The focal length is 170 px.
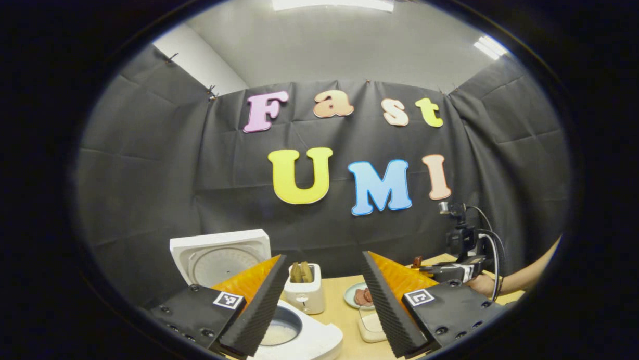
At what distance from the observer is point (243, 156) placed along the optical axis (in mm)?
928

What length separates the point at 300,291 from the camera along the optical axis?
1.449ft

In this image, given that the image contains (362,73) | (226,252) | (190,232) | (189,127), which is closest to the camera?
(226,252)

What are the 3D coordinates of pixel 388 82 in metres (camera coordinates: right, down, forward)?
(0.532, -0.856, 0.992)

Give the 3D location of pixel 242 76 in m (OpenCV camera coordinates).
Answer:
(-1.275, -1.954, 2.036)

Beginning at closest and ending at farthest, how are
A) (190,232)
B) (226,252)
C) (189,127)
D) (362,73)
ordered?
(226,252) < (190,232) < (189,127) < (362,73)

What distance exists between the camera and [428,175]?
0.904m

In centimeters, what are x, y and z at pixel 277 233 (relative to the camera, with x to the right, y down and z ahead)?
(-23.3, 33.6, 85.5)

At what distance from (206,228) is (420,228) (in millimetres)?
1322

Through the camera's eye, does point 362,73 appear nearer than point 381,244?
No

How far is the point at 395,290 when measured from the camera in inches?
2.92

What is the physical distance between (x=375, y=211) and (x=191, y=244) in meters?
0.870

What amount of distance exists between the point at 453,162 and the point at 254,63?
111.76 inches

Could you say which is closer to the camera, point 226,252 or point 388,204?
point 226,252

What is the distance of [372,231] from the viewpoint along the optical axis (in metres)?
0.868

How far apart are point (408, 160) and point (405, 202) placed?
29.8 centimetres

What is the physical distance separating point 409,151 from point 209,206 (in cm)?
130.3

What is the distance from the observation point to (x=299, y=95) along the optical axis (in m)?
1.026

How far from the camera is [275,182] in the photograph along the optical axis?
2.976 feet

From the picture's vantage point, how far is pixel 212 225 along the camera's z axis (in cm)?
82.1

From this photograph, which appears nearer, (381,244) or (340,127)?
(381,244)

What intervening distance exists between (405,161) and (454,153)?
0.462m

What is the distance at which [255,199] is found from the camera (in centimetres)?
88.2
